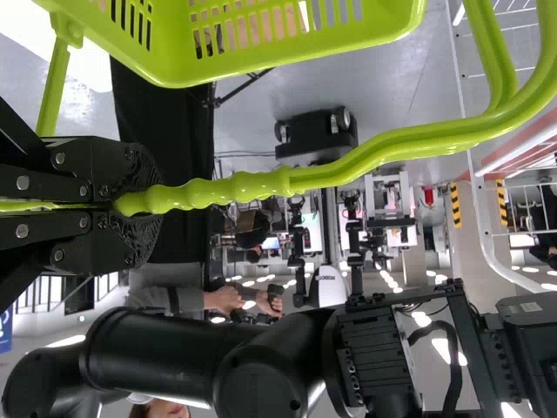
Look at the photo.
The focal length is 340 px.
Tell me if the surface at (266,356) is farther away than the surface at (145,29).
No.
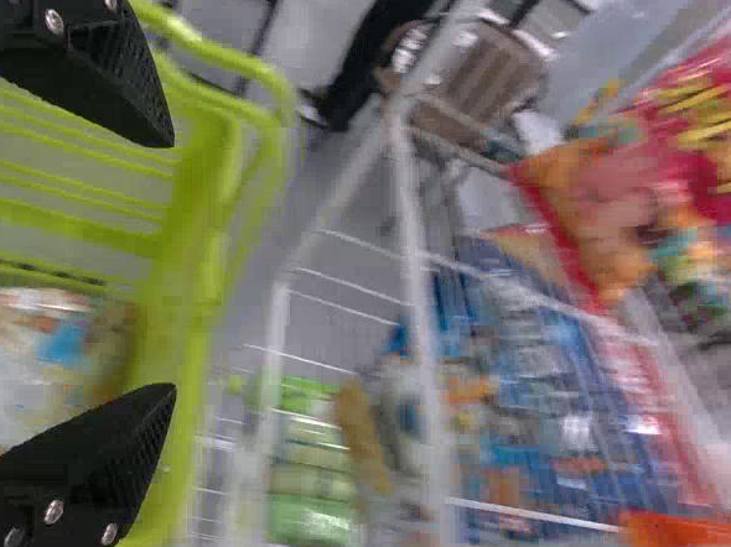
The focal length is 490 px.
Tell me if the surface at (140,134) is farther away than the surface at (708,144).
No.
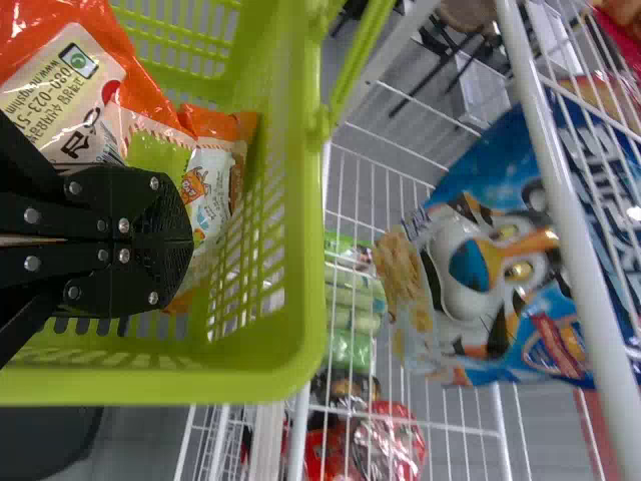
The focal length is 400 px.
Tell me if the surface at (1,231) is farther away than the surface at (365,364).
No.
